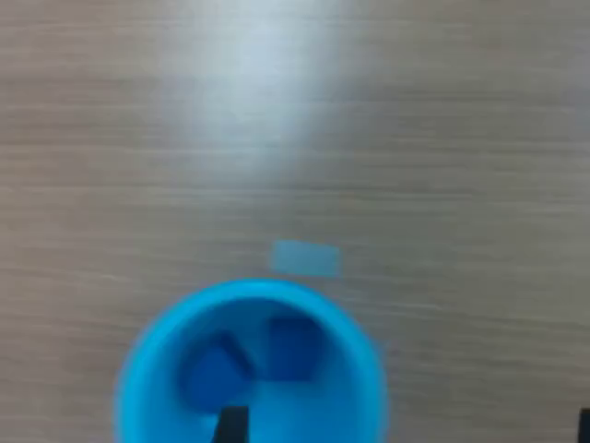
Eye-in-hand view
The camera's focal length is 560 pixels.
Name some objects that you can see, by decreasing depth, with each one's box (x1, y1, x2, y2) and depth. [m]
1. light blue tape piece: [270, 240, 341, 278]; 0.285 m
2. dark blue cube: [266, 317, 324, 381]; 0.278 m
3. dark blue cube: [181, 334, 252, 413]; 0.260 m
4. blue bowl: [114, 280, 387, 443]; 0.239 m

